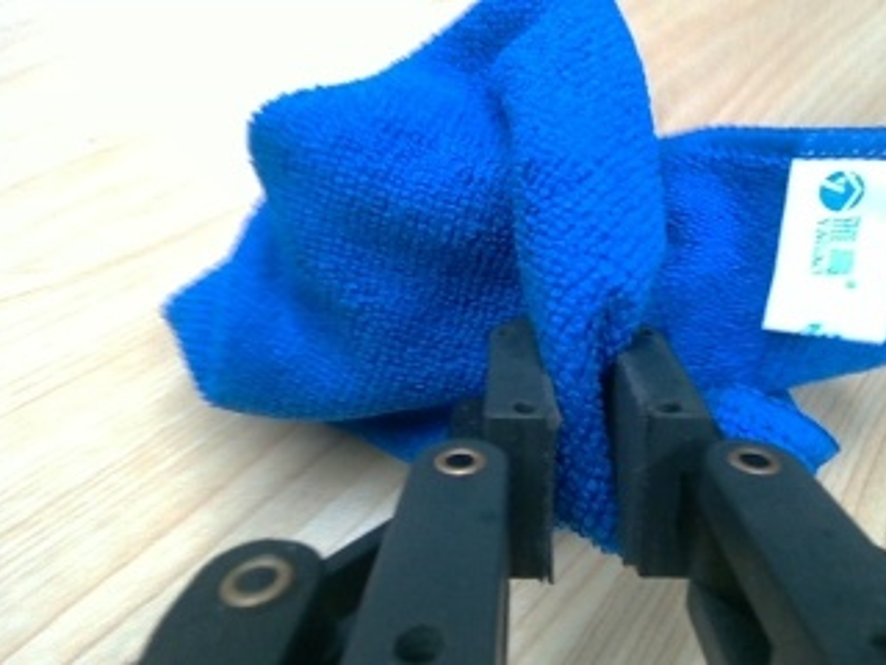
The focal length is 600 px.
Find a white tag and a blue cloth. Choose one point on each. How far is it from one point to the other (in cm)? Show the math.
White tag: pixel (832, 297), depth ≈ 11.2 cm
Blue cloth: pixel (483, 200), depth ≈ 9.5 cm
Gap in the image plane ≈ 6.6 cm
Depth gap = 11.2 - 9.5 = 1.7 cm
Straight-line distance = √(gap in the image plane² + depth gap²) = √(6.6² + 1.7²) = 6.8 cm
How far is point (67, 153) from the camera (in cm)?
21.2
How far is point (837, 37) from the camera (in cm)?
27.1
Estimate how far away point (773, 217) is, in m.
0.12
